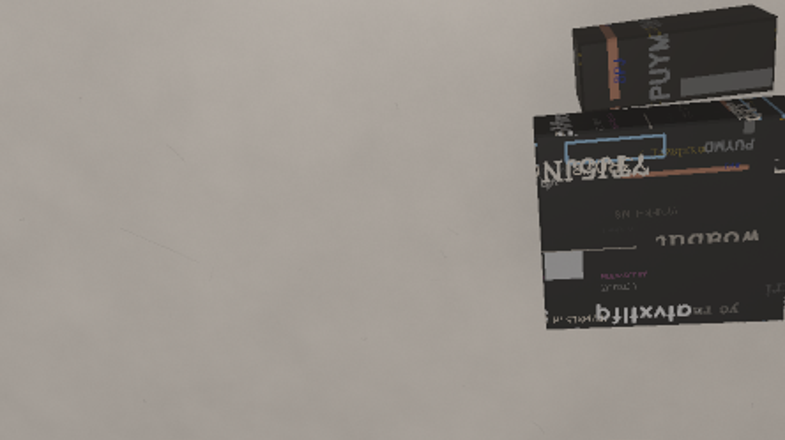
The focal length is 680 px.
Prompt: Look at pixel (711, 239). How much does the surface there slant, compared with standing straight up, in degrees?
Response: ~90°

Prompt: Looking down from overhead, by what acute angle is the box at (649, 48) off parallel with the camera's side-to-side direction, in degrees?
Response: ~10°

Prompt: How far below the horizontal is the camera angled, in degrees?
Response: ~63°

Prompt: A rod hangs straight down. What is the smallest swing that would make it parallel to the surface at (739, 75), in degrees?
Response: ~90°

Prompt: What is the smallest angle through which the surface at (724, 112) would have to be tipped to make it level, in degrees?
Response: ~89°

